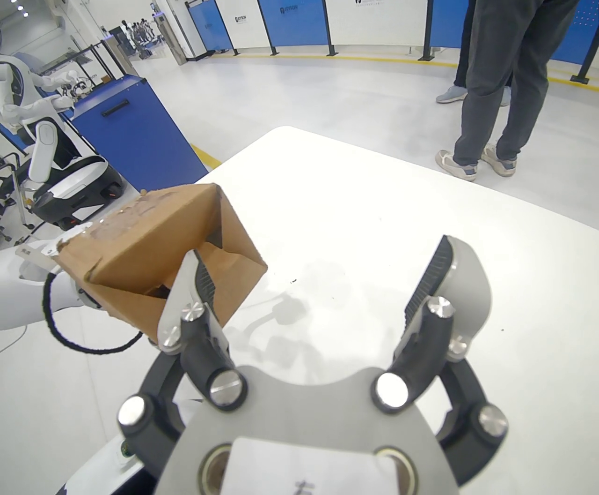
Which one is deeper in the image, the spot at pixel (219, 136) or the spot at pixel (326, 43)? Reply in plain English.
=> The spot at pixel (326, 43), I'd say.
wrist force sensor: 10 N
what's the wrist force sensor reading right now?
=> The wrist force sensor reads 10 N.
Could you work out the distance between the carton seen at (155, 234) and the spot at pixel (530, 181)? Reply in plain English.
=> I get 1.81 m.
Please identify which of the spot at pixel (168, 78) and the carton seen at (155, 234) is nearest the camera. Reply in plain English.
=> the carton seen at (155, 234)
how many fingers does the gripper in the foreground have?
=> Two fingers
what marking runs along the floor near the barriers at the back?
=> There's a yellow line running along the floor.
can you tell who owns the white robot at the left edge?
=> No, the photo doesn't show who owns it.
